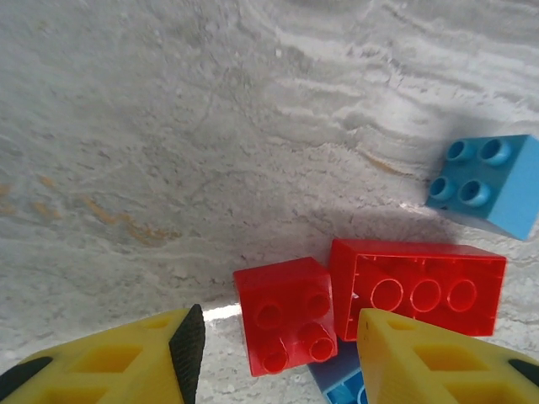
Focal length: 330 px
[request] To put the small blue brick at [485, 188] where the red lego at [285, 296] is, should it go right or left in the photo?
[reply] Left
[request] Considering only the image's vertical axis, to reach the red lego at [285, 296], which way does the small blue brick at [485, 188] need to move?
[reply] Down
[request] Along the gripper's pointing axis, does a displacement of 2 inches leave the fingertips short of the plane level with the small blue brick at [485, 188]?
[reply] Nope
